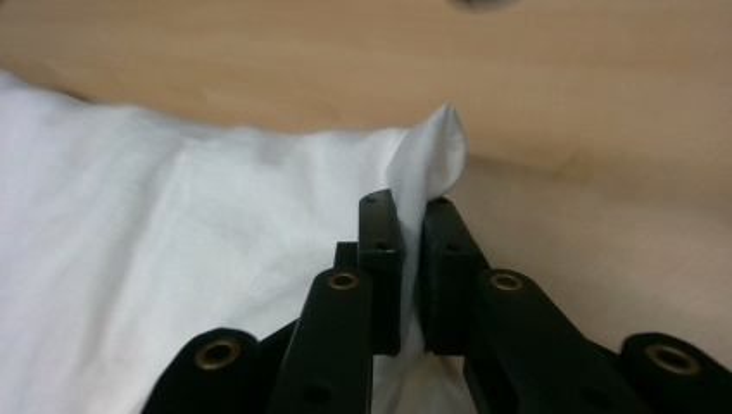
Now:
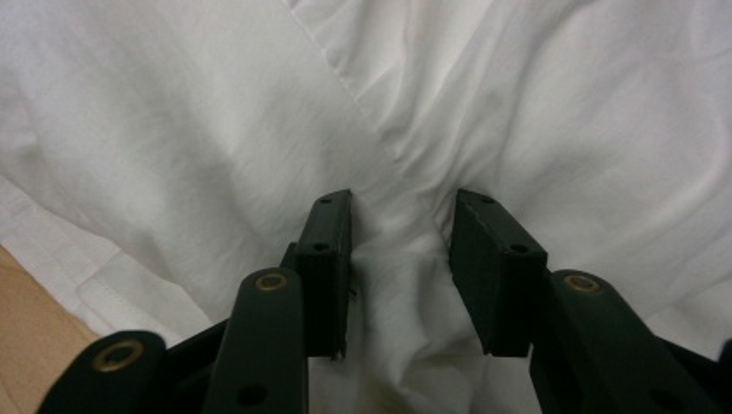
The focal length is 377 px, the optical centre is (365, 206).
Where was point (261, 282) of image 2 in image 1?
on the gripper
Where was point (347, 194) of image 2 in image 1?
moved
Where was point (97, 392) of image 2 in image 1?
on the gripper
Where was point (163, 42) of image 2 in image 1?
out of view
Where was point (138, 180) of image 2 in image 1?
out of view
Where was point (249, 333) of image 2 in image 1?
on the gripper
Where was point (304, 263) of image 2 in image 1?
on the gripper
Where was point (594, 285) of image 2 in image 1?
on the gripper
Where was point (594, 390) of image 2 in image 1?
on the gripper
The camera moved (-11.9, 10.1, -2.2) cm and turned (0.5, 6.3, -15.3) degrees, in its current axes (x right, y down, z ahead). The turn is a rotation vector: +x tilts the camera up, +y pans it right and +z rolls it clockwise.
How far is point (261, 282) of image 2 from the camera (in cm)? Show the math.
In image 1: it moves with the camera, so can't triangulate
Estimated depth ≈ 7.0 cm
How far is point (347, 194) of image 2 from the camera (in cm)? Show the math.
In image 1: it moved, so can't triangulate
Estimated depth ≈ 10.0 cm
